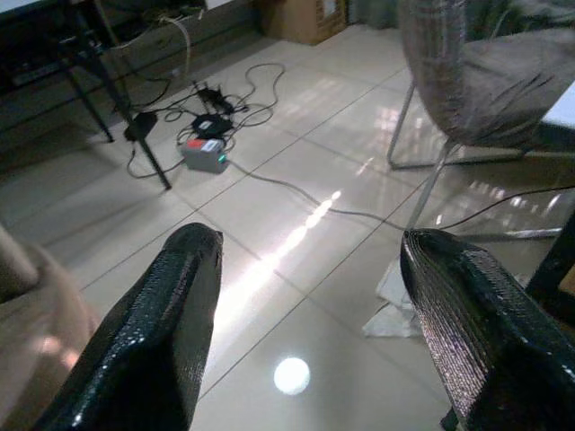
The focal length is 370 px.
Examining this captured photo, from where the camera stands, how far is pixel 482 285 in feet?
0.220

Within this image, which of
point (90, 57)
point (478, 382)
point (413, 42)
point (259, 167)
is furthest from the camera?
point (259, 167)

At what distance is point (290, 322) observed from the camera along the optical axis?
2.972 feet

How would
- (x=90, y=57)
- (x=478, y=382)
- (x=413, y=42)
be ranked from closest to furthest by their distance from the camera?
(x=478, y=382), (x=413, y=42), (x=90, y=57)

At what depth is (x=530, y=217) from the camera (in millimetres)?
1005

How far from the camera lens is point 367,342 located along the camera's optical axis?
84.6 centimetres

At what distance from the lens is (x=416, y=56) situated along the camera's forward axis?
2.321 feet

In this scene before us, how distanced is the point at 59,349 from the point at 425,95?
833 millimetres

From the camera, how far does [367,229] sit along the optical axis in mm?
1057

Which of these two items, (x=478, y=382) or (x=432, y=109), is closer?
(x=478, y=382)

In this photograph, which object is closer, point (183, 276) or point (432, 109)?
point (183, 276)

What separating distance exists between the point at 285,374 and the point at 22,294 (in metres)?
0.548

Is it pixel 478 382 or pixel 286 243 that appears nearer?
pixel 478 382

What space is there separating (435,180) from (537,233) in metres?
0.360

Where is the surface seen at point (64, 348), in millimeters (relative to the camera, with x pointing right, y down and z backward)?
(-393, 238, -639)

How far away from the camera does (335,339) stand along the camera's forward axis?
2.827 ft

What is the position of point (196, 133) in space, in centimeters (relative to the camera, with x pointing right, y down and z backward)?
(-38.6, -33.7, -153.5)

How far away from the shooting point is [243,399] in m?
0.815

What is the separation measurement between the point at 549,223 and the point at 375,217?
0.458m

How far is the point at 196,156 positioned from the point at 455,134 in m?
0.902

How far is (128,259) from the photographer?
1126 millimetres

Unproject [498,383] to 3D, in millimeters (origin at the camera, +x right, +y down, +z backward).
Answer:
(35, 29, -61)

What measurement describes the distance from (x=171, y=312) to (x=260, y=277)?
960 millimetres
